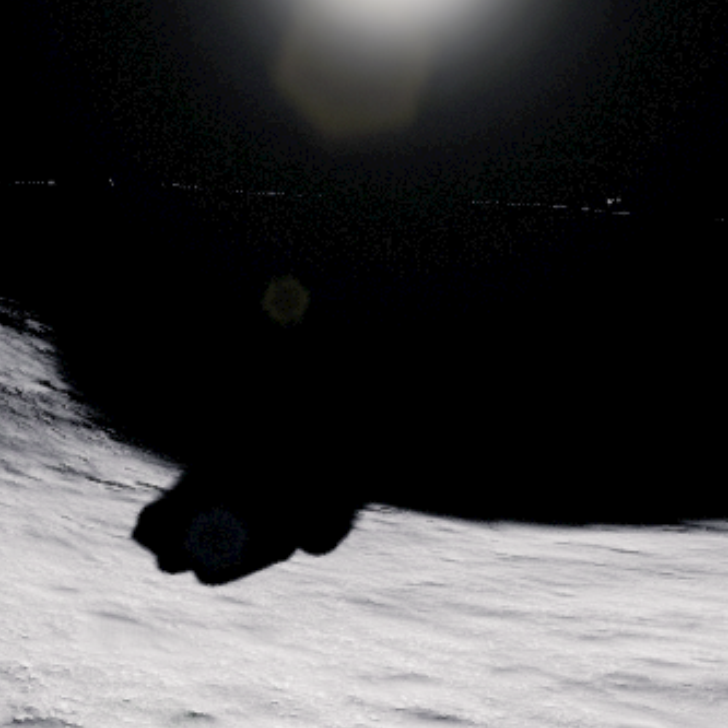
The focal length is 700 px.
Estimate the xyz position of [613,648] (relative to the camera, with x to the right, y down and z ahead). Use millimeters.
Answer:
(3287, 3934, 9965)

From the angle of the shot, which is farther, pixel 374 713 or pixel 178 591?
pixel 178 591

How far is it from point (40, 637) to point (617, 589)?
1038 cm

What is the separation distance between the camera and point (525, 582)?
44.0 ft

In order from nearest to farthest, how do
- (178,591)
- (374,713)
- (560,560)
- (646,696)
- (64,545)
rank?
(374,713) → (646,696) → (178,591) → (64,545) → (560,560)

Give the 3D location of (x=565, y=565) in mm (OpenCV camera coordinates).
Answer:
(4002, 4254, 15074)

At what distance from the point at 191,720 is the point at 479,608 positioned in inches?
262

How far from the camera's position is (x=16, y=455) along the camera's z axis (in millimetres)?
17037

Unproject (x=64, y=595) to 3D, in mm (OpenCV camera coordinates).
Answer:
(-4065, 3167, 8756)

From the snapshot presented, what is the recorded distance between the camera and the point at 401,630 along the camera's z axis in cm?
984

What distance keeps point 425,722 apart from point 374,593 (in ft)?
16.8

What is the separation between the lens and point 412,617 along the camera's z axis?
34.9 ft

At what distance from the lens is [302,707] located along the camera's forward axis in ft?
21.6

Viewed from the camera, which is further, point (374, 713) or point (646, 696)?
point (646, 696)

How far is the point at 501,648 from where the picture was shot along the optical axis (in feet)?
31.4

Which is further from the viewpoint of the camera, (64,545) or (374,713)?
(64,545)

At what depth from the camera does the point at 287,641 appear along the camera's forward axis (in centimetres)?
864

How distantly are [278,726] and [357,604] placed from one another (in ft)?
16.2

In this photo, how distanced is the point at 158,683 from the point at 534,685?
4.27 meters

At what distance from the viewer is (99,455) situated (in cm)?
1903

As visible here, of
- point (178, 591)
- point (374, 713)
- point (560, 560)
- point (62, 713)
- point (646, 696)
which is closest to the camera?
point (62, 713)

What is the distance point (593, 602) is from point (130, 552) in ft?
26.4

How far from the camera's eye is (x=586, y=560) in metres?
15.7
